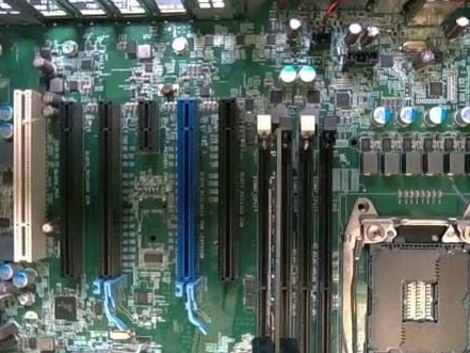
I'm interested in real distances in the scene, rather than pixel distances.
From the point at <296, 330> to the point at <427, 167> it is 0.103 m.
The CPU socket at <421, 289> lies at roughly 0.205 m from the camera.
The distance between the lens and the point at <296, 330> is 0.208 m.
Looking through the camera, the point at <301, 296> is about 0.209 m away.
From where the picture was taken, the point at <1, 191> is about 0.223 m away.
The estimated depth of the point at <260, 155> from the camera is 0.211 m.
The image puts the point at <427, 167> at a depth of 0.203 m.
